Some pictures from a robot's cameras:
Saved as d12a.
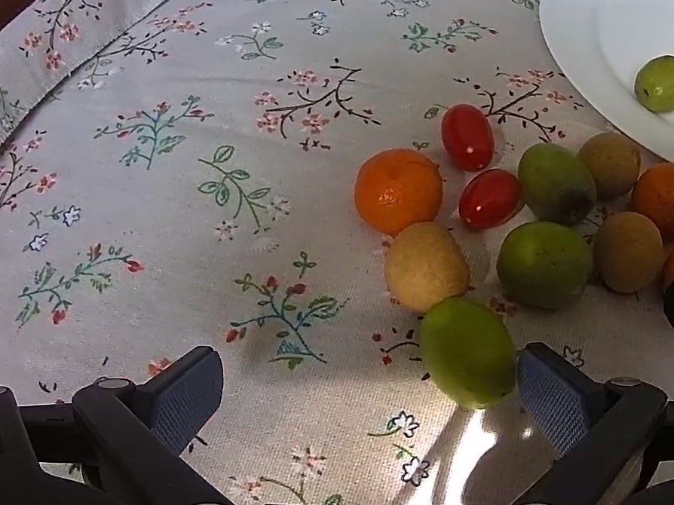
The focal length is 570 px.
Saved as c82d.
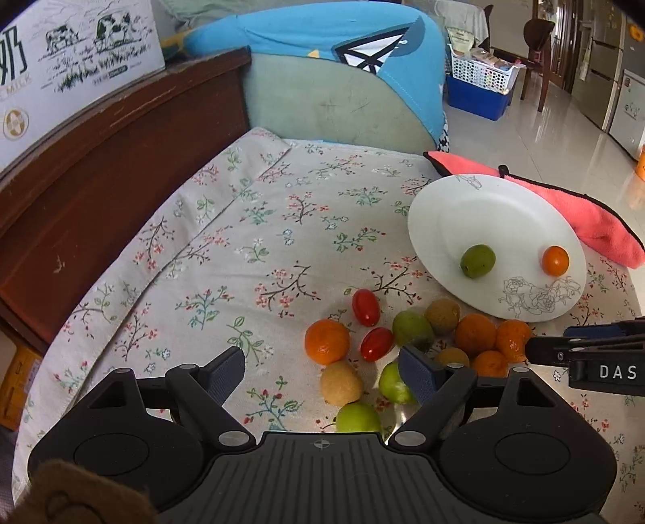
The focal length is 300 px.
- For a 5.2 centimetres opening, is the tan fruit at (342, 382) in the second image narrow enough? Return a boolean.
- true
